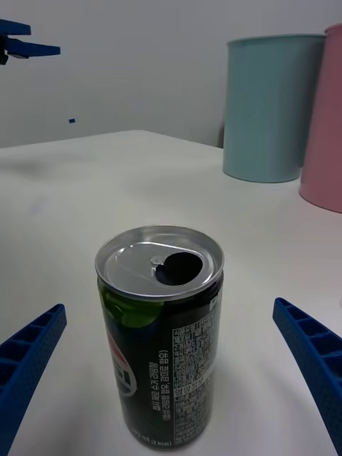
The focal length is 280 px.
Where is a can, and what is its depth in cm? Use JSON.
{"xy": [160, 335], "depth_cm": 10.0}
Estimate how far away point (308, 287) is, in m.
0.249
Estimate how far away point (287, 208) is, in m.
0.401
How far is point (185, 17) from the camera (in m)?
1.512
